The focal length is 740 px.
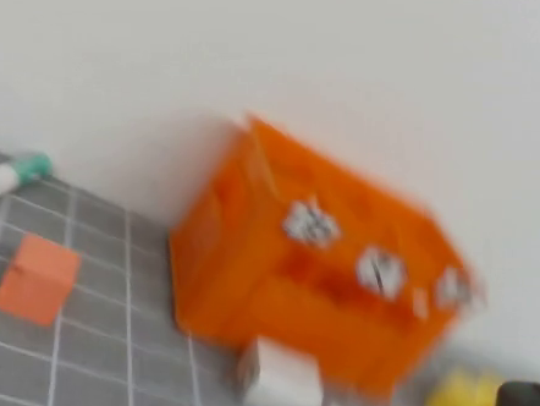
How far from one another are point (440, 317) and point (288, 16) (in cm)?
25.7

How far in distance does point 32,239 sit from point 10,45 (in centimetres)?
16.9

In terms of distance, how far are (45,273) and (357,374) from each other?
0.894 ft

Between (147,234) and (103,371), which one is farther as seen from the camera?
(147,234)

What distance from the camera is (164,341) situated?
50.8cm

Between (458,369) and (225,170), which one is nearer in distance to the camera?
(225,170)

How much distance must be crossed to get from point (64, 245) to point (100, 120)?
0.110m

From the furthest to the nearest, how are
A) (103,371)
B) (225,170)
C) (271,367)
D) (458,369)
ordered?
1. (458,369)
2. (225,170)
3. (271,367)
4. (103,371)

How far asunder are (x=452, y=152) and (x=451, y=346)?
0.774ft

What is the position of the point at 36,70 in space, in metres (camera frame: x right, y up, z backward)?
(-0.174, 0.098, -0.558)

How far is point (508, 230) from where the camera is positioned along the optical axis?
28.54 inches

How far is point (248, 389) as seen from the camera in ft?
1.657

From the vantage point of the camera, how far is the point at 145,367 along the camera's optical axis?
47.5 centimetres

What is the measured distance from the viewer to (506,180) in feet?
2.265

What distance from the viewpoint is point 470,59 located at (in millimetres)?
619

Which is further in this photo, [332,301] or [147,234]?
[147,234]

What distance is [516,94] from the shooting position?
645 millimetres

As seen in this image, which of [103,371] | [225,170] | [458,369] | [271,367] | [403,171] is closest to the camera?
[103,371]

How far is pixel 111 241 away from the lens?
574 millimetres

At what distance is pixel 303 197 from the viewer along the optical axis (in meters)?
0.615

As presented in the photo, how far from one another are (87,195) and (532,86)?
15.23 inches

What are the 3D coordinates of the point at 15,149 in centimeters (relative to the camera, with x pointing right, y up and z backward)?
(-20.1, 4.2, -58.7)

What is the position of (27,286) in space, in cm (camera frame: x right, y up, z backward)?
(-14.4, -5.0, -43.6)
